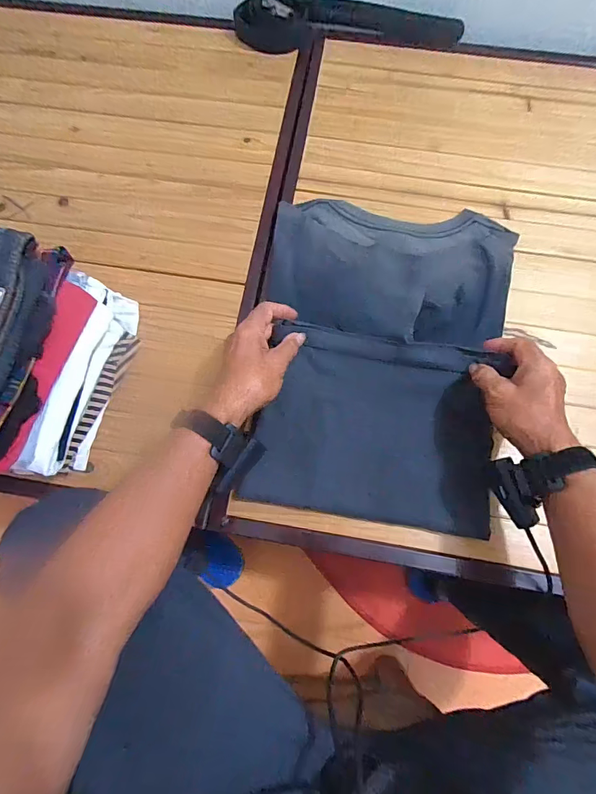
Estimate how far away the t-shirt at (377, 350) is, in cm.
48.9
